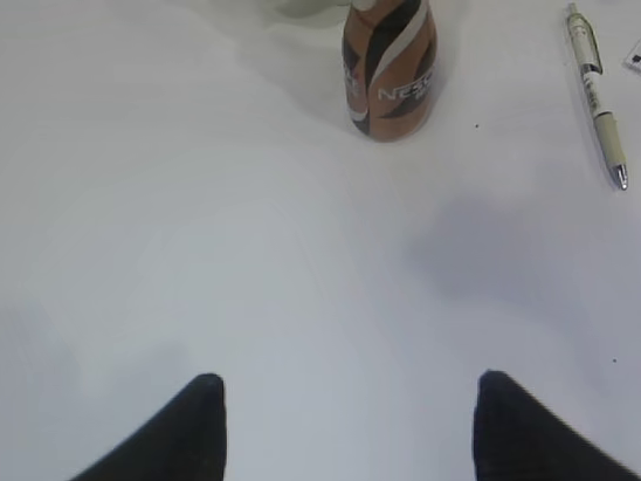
For the brown Nescafe coffee bottle at pixel 388,34 to have a smaller x coordinate than the white pen at pixel 580,29, which way must the x-axis increase across the image: right or left?
right
Listing them left to right as the camera sees them, which should I name first, the brown Nescafe coffee bottle at pixel 388,34 or the white pen at pixel 580,29?
the brown Nescafe coffee bottle
